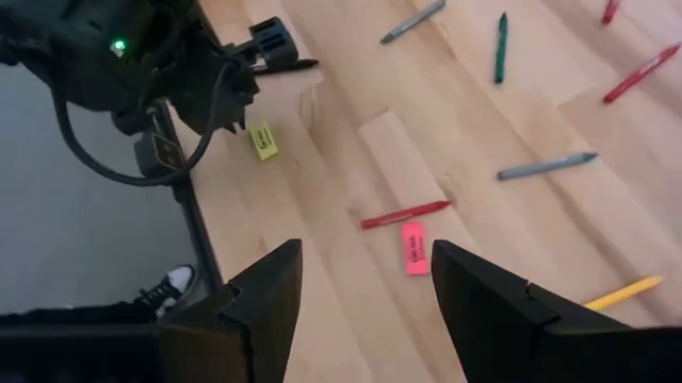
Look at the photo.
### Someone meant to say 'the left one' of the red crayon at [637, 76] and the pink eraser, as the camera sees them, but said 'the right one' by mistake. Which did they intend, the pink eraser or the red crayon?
the pink eraser

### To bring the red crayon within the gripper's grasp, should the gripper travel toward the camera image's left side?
no

